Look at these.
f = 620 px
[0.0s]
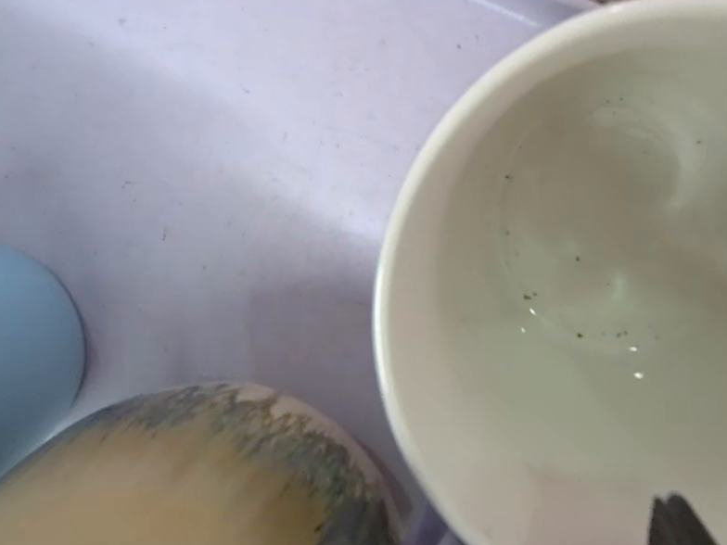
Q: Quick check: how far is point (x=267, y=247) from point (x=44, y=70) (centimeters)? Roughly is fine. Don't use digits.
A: Eight centimetres.
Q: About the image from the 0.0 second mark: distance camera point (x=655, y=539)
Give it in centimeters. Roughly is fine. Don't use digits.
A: Nine centimetres.
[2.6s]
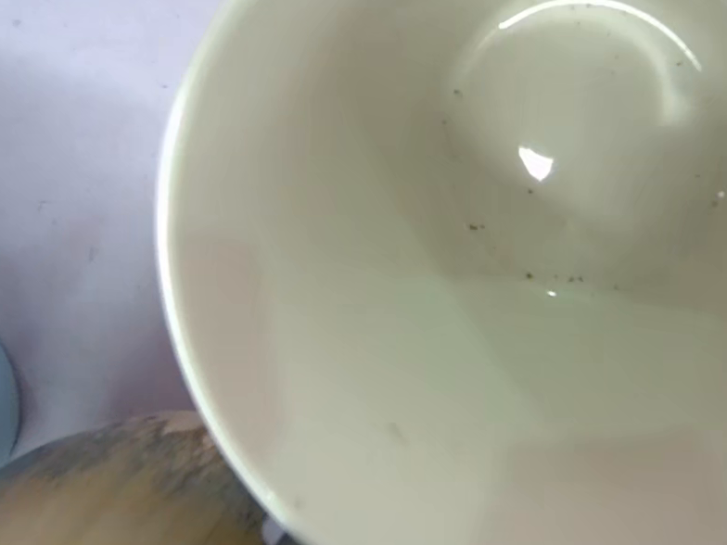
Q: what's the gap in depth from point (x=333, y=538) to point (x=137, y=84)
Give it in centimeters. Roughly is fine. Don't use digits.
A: Nine centimetres.
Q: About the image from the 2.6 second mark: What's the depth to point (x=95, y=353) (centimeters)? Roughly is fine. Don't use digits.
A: Twenty centimetres.
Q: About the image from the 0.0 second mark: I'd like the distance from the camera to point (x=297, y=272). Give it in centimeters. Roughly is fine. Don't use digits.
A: Nineteen centimetres.
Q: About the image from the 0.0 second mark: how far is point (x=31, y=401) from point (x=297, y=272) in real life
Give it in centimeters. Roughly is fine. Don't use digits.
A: Seven centimetres.
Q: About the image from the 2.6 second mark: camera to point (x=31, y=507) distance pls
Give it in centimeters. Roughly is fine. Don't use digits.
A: Thirteen centimetres.
